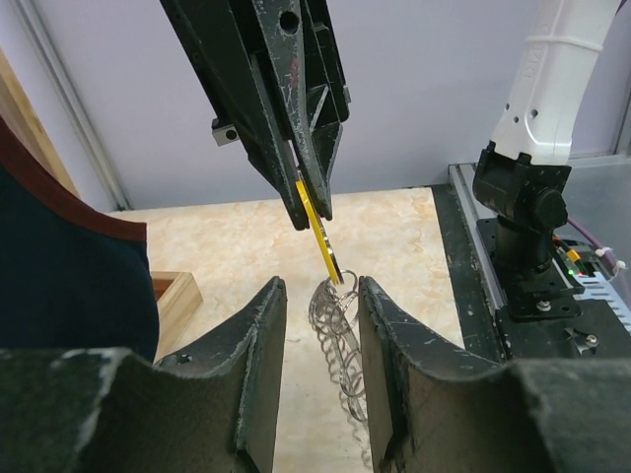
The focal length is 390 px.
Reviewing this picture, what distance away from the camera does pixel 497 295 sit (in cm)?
44.2

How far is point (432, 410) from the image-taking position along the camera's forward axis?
0.165ft

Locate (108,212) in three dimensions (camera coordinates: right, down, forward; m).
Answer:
(-0.483, -0.057, 0.873)

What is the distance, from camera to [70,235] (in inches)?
11.25

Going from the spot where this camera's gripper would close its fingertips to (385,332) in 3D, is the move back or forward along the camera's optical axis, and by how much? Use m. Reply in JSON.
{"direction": "back", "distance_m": 0.058}

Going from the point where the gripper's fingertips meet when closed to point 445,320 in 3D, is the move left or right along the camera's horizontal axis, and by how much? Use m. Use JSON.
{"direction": "right", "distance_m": 0.138}

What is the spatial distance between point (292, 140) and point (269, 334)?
0.09 metres

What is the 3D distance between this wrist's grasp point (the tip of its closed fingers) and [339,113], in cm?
10.5

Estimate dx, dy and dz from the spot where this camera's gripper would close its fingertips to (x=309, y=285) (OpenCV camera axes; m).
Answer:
(-0.016, 0.045, 0.368)

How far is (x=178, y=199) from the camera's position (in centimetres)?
87.9

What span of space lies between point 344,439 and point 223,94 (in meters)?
0.29

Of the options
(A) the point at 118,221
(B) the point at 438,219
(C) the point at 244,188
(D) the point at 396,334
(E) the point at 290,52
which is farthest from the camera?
(C) the point at 244,188

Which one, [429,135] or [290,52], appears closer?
[290,52]

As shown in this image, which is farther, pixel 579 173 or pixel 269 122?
pixel 579 173

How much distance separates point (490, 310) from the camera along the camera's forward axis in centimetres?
44.6

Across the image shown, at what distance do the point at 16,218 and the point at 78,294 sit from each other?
0.234 ft

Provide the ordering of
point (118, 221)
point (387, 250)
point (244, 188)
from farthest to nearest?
point (244, 188) → point (387, 250) → point (118, 221)

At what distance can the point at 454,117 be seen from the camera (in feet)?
2.30

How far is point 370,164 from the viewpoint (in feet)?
2.52

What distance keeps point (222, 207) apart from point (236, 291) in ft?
0.90

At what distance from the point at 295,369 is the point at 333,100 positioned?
29.5cm

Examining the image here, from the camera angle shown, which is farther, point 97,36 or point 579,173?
point 97,36

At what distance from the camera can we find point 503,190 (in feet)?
1.31

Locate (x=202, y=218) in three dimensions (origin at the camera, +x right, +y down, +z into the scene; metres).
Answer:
(-0.225, -0.036, 0.736)

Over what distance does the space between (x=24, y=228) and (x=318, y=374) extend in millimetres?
284

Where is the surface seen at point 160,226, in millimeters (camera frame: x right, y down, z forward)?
(-307, -21, 736)

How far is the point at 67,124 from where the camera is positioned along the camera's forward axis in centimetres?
77.4
